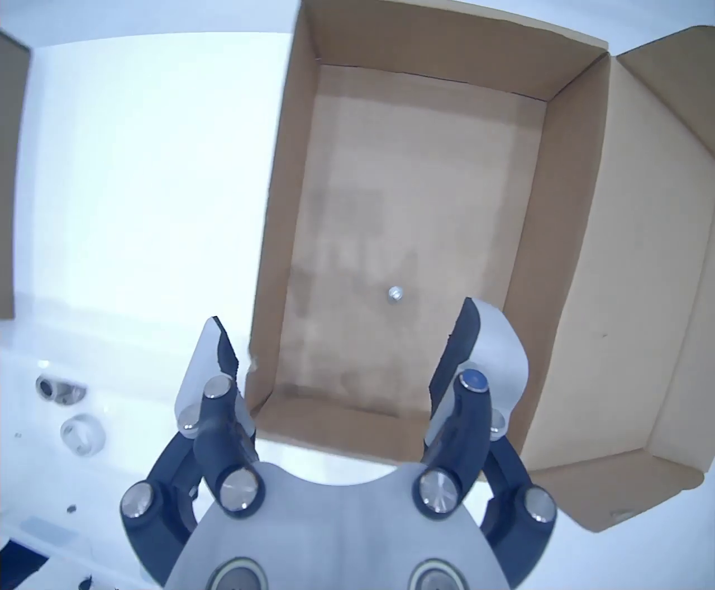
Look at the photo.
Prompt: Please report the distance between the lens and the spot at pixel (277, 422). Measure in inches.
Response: 8.8 in

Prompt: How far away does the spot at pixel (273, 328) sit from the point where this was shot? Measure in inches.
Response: 9.6 in

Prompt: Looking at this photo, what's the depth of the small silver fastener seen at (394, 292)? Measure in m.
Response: 0.253 m

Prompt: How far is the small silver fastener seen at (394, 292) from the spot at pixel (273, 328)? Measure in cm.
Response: 11.5 cm

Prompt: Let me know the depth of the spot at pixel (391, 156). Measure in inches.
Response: 9.4 in

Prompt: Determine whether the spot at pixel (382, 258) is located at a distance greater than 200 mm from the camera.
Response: yes

